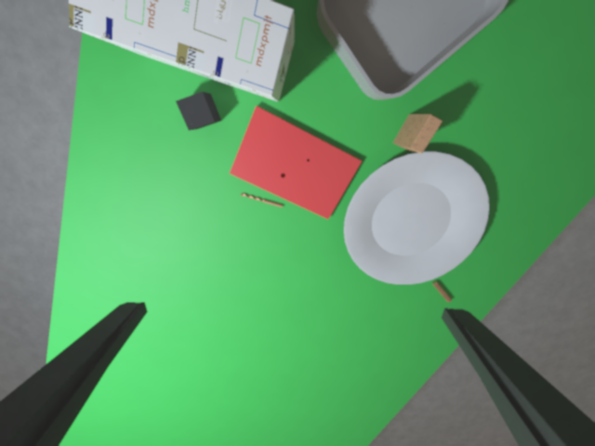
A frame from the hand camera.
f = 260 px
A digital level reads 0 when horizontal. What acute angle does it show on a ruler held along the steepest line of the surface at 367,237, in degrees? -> 21
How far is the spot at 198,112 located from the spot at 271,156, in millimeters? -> 98
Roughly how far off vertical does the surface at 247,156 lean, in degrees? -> 90
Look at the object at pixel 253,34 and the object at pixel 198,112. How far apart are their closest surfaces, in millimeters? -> 16
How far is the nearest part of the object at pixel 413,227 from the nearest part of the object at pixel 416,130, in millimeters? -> 6
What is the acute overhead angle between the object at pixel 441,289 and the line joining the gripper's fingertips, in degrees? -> 47
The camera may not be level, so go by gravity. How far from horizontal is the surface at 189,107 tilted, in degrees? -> 0
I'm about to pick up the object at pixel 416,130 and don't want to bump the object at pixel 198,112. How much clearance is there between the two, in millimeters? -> 222
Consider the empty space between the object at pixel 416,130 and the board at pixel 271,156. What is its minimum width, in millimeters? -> 46
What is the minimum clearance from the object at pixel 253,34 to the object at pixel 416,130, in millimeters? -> 156
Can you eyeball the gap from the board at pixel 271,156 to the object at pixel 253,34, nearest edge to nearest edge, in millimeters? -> 12
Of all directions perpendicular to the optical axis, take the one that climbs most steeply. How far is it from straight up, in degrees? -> 67
